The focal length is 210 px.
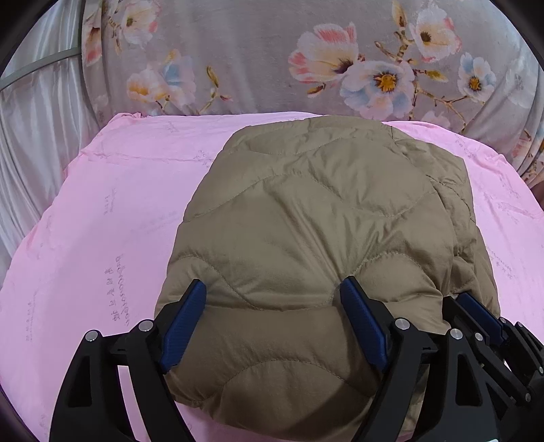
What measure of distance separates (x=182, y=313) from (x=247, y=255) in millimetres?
49

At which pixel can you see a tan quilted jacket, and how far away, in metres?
[306, 211], 0.125 metres

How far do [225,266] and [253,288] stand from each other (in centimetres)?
2.0

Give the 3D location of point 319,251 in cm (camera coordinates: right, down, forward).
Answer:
(2.5, 1.3, 11.5)

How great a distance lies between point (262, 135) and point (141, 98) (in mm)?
611

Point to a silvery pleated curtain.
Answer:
(31,119)

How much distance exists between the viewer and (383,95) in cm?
43.1

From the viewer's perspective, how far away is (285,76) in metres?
0.439

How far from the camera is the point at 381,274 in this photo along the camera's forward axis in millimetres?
106

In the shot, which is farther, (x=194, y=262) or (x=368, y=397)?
(x=194, y=262)

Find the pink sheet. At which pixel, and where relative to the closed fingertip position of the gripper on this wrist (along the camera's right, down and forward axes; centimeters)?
(102, 221), offset (-29.5, -4.6, 14.6)

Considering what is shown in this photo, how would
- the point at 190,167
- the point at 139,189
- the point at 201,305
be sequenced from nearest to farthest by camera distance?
the point at 201,305 → the point at 139,189 → the point at 190,167

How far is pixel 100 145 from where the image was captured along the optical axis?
1.356ft

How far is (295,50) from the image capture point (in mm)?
372

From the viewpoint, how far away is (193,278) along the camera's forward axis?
118mm

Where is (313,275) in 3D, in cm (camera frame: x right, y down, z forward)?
(2.2, 2.5, 10.9)

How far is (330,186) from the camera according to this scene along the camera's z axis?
13.9 centimetres

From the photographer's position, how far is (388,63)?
13.64 inches

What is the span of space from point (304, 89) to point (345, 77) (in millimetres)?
117

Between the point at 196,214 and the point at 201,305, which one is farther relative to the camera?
the point at 196,214

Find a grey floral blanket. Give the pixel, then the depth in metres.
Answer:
(255, 61), 0.408 metres
